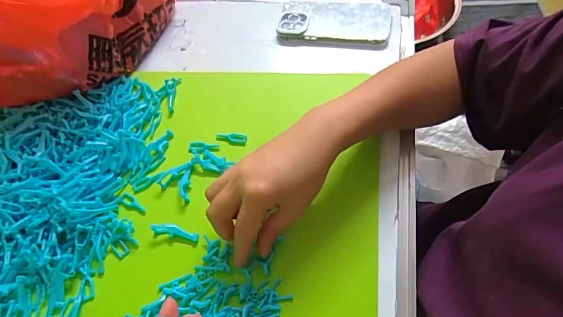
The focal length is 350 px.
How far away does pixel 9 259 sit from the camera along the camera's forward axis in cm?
37.0

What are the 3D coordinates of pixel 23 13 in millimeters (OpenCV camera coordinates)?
(-271, -153, 393)

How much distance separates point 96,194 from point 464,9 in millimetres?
1218

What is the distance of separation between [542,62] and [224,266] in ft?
1.110

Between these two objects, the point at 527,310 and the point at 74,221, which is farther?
the point at 74,221

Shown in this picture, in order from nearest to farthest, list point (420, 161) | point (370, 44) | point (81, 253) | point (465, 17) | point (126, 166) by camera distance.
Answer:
point (81, 253) < point (126, 166) < point (370, 44) < point (420, 161) < point (465, 17)

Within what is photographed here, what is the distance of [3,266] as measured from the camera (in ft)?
1.204

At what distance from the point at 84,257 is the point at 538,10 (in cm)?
139.6

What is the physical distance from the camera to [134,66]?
0.519 m

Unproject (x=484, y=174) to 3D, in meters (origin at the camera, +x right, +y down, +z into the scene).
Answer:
(0.335, 0.026, 0.562)

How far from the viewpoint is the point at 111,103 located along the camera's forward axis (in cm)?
47.0

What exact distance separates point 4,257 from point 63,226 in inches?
2.57

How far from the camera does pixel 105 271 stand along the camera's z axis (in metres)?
0.367

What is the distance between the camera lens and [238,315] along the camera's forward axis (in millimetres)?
320

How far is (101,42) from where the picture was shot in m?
0.466

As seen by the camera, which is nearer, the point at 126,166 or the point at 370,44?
the point at 126,166

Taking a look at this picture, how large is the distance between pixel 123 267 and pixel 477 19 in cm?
124.7

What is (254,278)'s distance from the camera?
34.2 cm

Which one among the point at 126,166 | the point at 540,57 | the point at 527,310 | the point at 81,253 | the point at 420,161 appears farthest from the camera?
the point at 420,161

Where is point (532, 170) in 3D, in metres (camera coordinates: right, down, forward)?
(0.188, 0.009, 0.253)

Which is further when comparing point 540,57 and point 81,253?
point 81,253

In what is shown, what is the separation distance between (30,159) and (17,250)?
0.103 metres

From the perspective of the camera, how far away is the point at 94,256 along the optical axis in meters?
0.373
